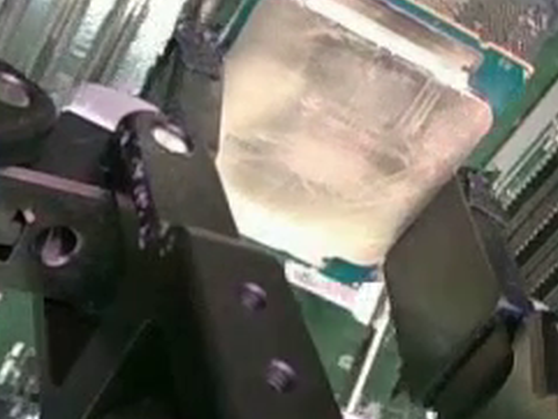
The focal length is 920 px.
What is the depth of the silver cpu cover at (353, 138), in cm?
15.1
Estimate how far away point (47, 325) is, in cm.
10.6
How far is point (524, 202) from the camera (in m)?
0.196
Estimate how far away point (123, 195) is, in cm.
10.6
